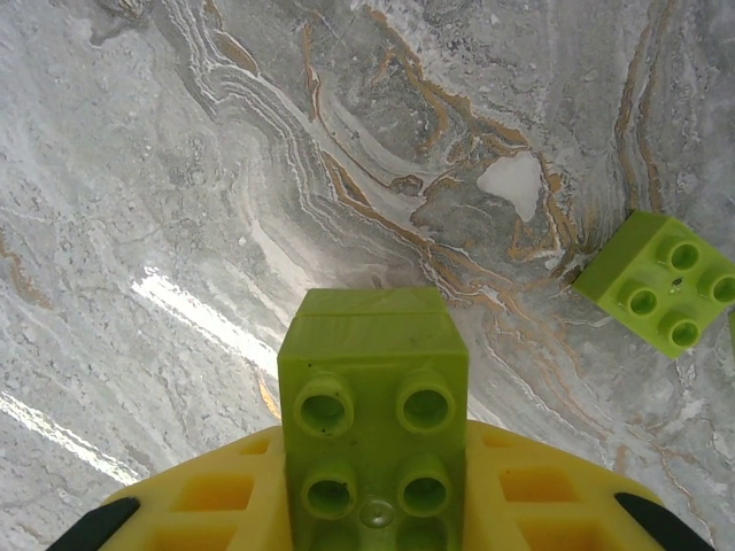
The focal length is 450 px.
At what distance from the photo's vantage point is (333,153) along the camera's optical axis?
0.14m

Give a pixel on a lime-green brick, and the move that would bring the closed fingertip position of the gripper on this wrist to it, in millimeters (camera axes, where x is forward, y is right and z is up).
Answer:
[373, 396], offset (-20, 0, 16)

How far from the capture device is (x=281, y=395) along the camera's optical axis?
0.240ft

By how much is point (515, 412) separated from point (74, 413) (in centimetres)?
16.2

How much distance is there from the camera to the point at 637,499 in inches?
2.40

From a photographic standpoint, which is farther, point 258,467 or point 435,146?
point 435,146

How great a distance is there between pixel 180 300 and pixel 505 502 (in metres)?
0.13

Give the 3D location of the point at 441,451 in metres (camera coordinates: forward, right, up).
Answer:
(0.075, 0.012, -0.030)

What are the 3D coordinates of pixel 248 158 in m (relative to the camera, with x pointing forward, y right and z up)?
(0.141, -0.038, 0.037)

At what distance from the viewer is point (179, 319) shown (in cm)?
15.5

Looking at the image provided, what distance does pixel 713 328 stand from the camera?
15.1 cm

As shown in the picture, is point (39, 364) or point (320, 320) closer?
point (320, 320)

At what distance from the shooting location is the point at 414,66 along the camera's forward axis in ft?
0.44

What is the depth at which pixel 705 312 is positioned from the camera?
0.424 ft

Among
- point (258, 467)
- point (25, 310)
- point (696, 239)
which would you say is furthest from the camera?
point (25, 310)

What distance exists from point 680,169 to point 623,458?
104 mm

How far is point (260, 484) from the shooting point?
0.222ft
